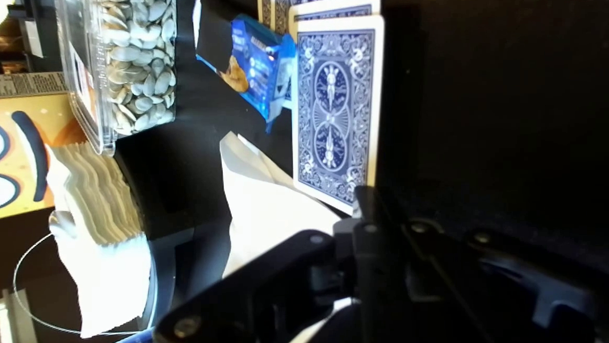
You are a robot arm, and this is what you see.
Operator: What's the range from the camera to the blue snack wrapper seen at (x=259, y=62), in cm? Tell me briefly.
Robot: 21.3cm or so.
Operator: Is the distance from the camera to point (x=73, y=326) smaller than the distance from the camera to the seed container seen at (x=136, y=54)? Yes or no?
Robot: no
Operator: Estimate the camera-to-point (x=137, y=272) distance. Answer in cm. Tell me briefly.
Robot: About 45.5cm from the camera.
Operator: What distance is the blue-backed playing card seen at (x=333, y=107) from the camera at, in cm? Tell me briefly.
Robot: Close to 18.4cm.
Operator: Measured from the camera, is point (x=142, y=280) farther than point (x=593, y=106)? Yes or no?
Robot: yes
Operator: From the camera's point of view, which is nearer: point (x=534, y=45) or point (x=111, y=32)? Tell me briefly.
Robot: Going with point (x=534, y=45).
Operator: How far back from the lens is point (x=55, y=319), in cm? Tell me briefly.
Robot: About 186.8cm.
